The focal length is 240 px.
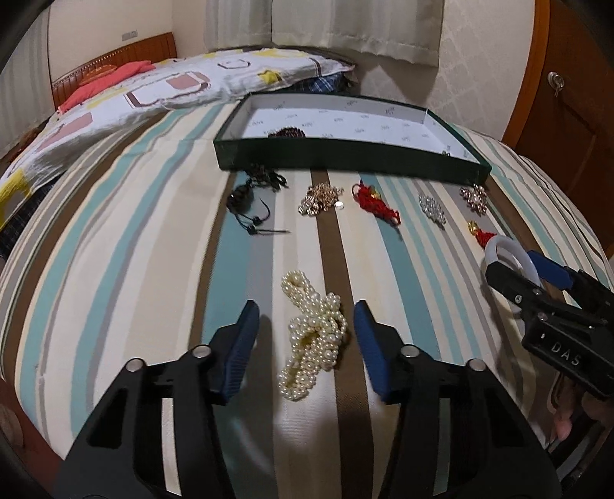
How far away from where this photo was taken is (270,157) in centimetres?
21.8

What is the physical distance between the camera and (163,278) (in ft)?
0.461

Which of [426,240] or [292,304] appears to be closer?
[292,304]

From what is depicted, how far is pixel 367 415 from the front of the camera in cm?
9.5

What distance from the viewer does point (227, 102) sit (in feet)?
1.286

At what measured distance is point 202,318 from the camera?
0.126 metres

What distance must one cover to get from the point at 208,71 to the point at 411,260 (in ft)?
2.753

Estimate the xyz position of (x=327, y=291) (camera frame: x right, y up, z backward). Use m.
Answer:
(0.013, -0.027, -0.144)

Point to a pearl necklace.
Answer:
(313, 338)

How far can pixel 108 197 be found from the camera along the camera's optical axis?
0.196m

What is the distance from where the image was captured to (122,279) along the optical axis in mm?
135

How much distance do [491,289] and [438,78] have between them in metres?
0.930

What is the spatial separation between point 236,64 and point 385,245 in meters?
0.868

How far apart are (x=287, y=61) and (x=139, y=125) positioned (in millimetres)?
634

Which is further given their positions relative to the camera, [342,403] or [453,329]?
[453,329]

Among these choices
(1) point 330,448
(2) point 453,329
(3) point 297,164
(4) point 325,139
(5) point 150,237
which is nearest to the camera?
(1) point 330,448

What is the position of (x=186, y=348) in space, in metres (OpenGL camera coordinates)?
(-0.068, -0.057, -0.113)

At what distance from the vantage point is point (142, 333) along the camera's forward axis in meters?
0.114
